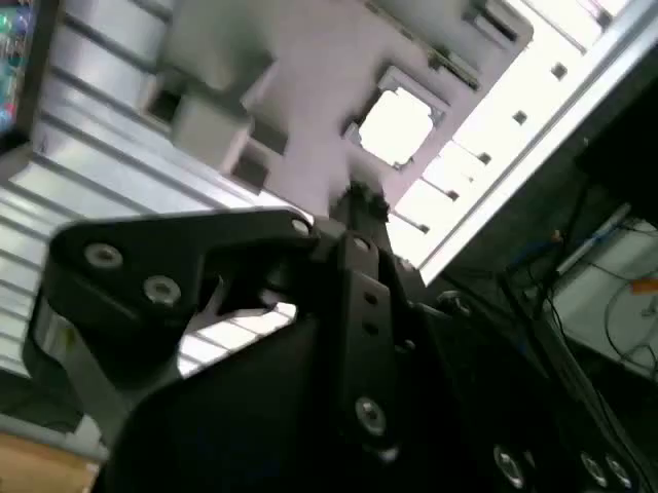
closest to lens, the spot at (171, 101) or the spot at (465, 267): the spot at (171, 101)
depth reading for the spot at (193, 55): 29 cm
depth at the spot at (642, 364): 146 cm
